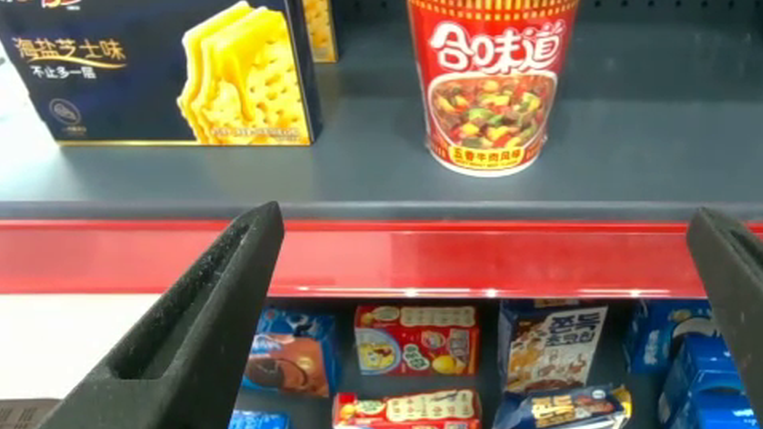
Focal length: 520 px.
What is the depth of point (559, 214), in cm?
27.3
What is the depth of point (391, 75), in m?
0.38
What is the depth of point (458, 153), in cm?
28.4
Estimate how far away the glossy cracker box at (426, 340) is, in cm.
63.2
